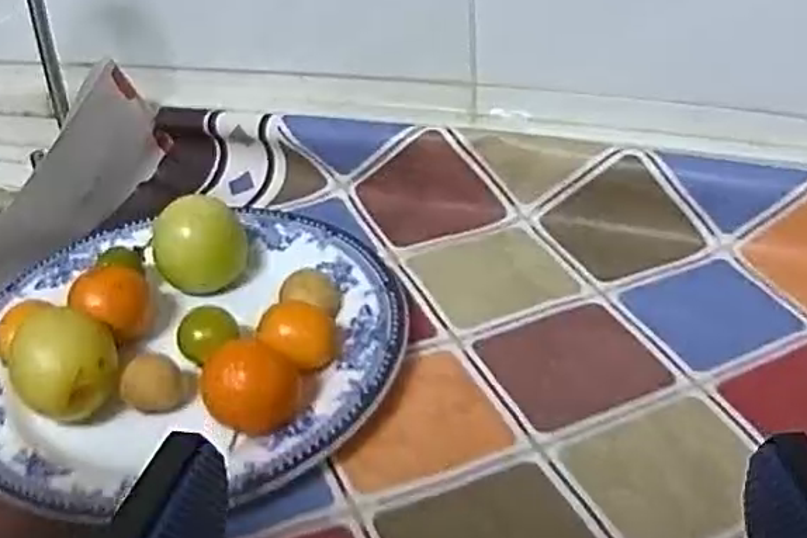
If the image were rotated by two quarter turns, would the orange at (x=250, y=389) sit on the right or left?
right
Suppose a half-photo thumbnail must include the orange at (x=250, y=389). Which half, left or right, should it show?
left
